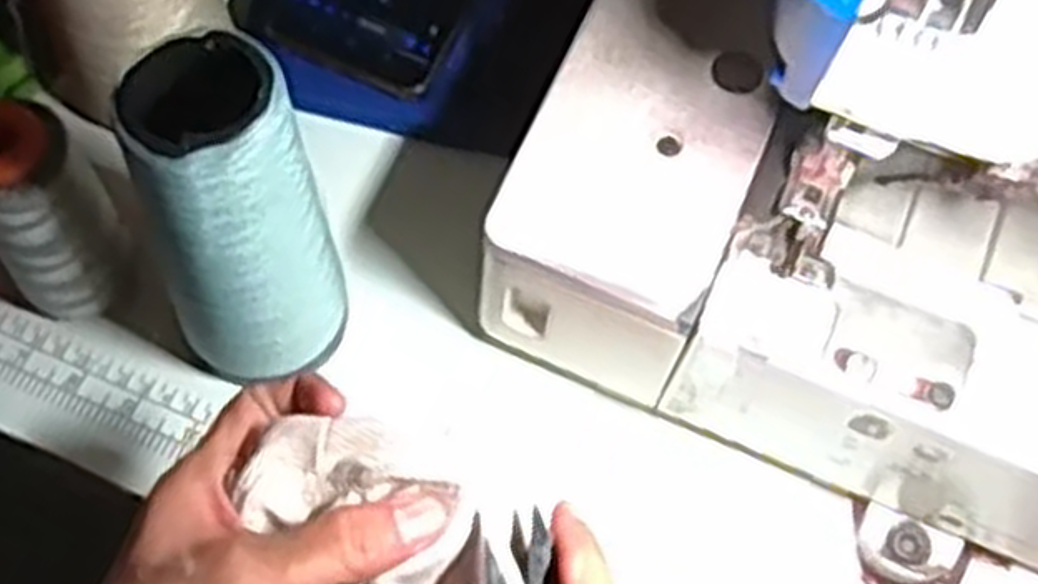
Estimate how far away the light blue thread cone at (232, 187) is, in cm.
44.9
